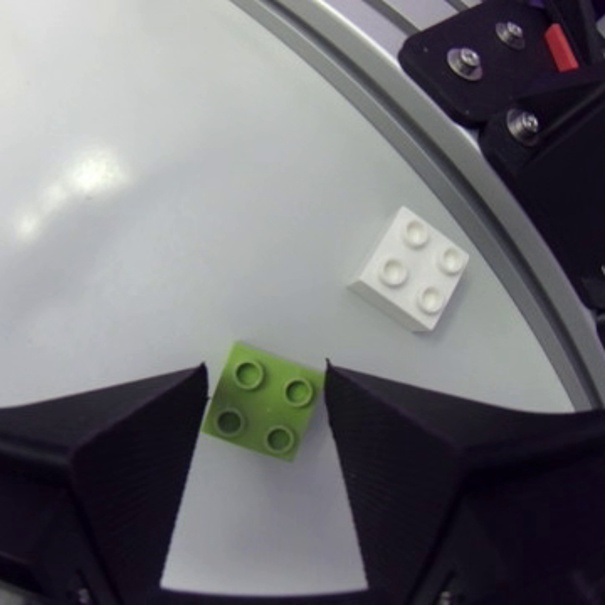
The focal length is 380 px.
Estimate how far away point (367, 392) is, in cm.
7.6
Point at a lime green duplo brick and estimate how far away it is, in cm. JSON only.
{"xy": [266, 400], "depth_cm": 11.6}
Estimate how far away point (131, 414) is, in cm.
6.1
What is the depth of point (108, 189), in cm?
14.3
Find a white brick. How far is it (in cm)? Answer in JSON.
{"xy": [410, 268], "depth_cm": 12.2}
